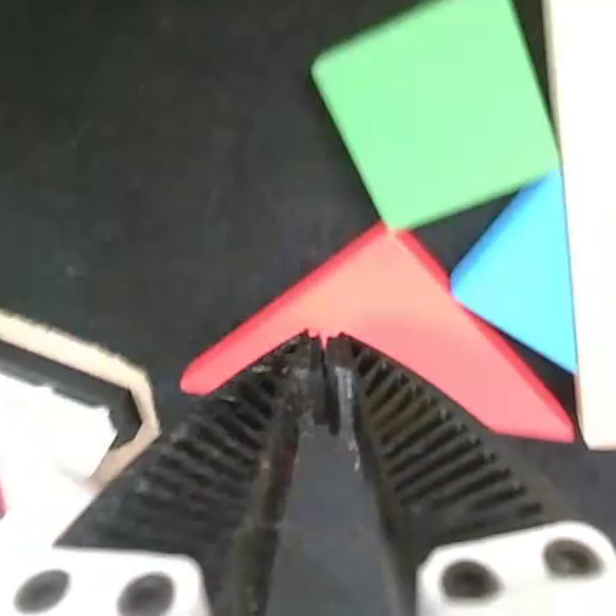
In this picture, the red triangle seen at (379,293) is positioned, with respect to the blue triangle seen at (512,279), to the left.
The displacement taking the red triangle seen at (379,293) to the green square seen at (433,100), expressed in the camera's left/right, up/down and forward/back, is 0.9 cm right, 3.6 cm up and 2.7 cm back.
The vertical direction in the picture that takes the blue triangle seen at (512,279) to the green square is up.
